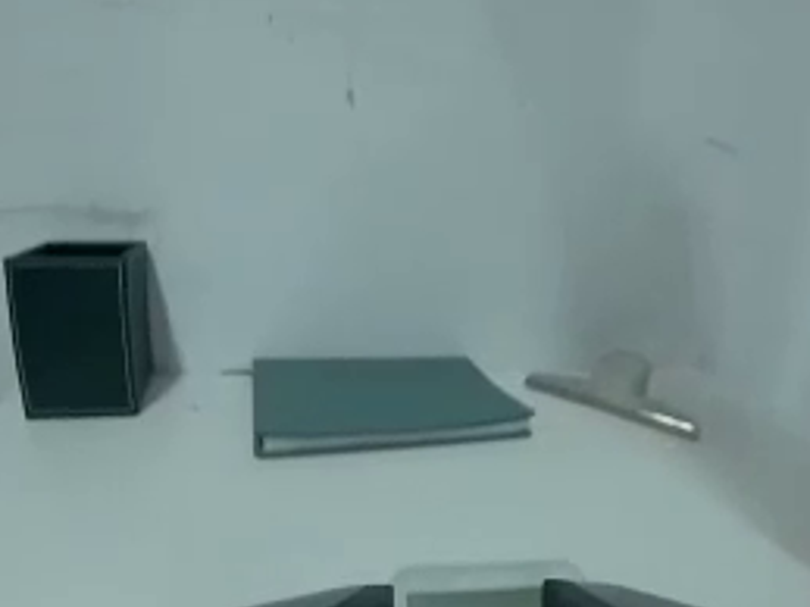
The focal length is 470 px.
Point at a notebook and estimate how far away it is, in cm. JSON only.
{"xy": [383, 405], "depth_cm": 38.1}
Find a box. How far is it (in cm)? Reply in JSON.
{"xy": [79, 330], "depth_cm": 28.6}
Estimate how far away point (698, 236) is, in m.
0.618
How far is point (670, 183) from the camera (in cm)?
56.9
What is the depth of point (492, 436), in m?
0.387
